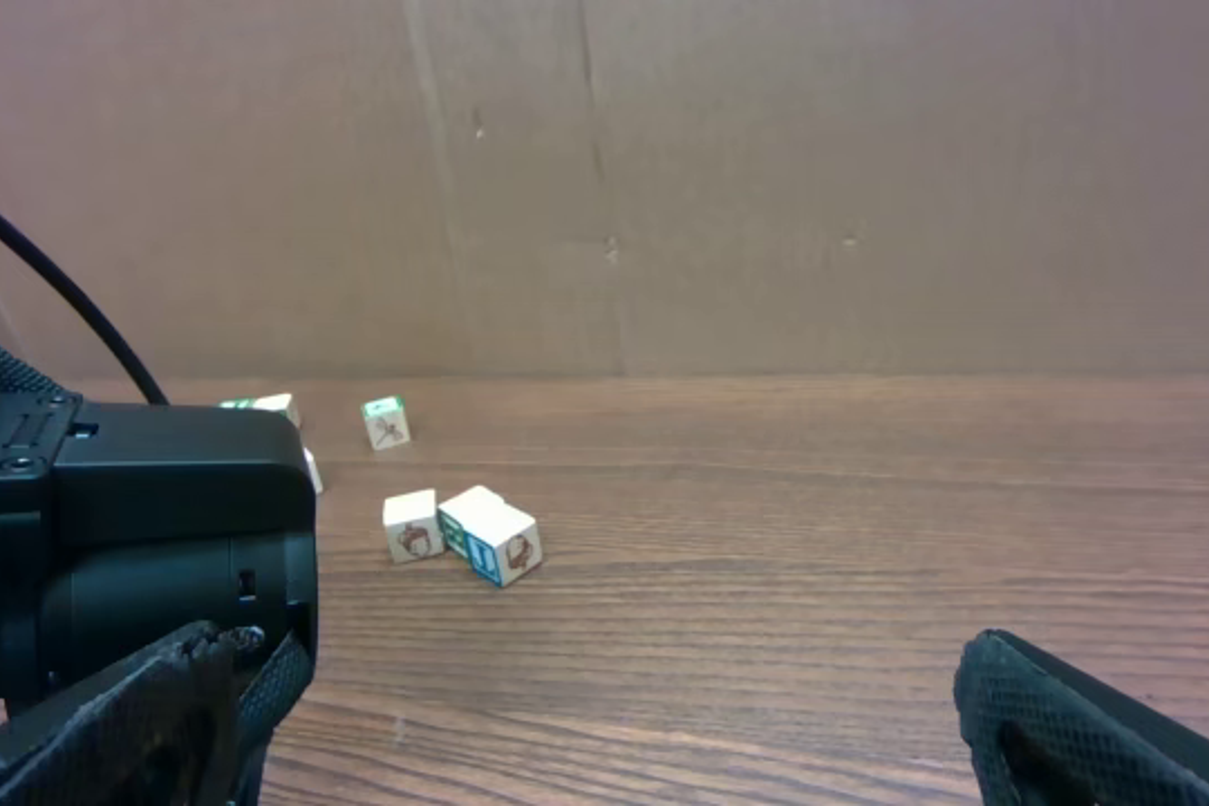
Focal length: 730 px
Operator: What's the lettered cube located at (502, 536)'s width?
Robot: 0.043 m
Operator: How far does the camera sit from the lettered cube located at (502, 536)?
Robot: 0.398 m
